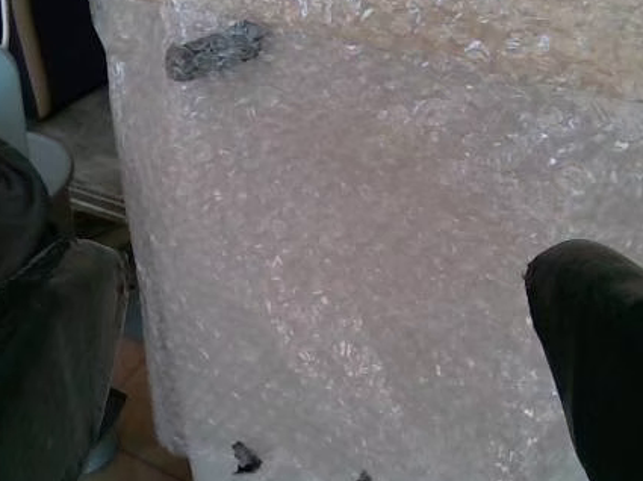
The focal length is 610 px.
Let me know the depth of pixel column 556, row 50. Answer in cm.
20.4 cm or so.
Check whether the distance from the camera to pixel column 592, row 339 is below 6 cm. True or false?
false
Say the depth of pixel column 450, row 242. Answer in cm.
Somewhere near 24.9 cm.
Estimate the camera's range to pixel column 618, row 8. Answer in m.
Close to 0.192 m.
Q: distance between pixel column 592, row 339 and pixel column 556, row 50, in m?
My estimate is 0.145 m.
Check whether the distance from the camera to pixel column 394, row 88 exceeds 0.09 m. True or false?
true
